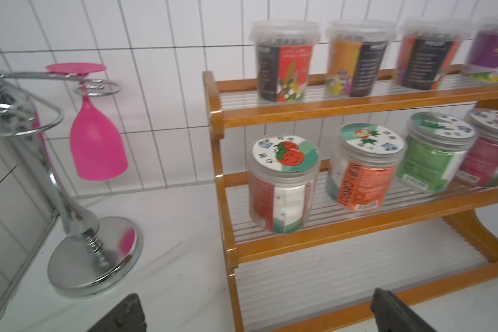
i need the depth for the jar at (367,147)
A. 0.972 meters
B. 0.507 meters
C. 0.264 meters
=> C
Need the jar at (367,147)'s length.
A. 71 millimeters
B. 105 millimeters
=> B
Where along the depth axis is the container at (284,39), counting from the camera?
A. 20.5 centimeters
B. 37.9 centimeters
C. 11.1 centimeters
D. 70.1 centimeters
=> A
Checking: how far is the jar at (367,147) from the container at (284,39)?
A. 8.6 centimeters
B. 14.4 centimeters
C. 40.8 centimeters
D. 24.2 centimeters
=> B
